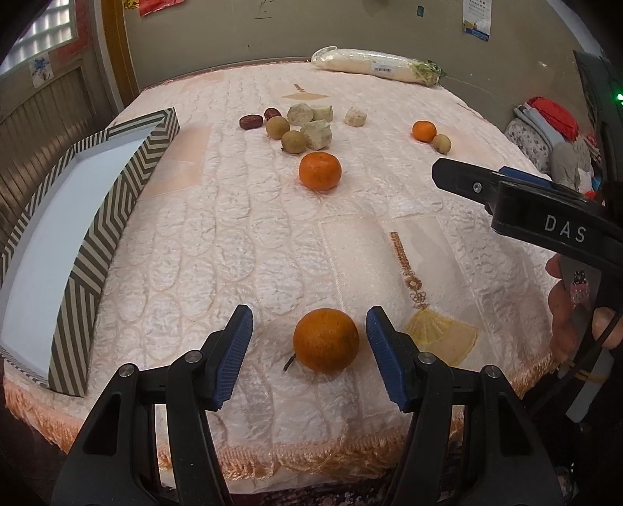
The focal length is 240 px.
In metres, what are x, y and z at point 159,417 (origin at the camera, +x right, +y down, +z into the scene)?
(-0.083, 0.091, 0.091)

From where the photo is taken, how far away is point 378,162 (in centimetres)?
21.9

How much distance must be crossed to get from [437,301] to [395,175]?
12.6 centimetres

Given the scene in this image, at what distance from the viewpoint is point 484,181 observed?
0.296 ft

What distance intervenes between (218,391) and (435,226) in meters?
0.185

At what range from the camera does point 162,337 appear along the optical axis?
0.120 meters

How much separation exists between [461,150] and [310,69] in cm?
41.2

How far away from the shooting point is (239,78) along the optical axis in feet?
1.336

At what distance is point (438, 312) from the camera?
134 mm

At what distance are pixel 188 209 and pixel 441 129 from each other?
36.2 centimetres

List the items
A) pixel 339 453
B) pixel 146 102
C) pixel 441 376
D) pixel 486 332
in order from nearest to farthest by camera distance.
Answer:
pixel 441 376 → pixel 339 453 → pixel 486 332 → pixel 146 102

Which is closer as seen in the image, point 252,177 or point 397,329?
point 397,329

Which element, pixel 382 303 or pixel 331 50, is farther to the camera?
pixel 331 50

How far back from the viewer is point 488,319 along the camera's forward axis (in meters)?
0.130

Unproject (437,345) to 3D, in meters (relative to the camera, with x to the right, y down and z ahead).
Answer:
(0.078, 0.055, 0.122)

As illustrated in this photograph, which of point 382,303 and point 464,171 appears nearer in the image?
point 464,171

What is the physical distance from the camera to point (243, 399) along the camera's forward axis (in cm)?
10.4

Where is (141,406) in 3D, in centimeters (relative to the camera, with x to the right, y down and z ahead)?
(-5.6, 5.1, 5.4)

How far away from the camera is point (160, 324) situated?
12.4cm

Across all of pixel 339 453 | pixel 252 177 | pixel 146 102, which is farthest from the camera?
pixel 146 102

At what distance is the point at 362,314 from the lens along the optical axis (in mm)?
134

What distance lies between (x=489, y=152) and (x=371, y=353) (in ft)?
1.174

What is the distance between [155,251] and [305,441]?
0.158m
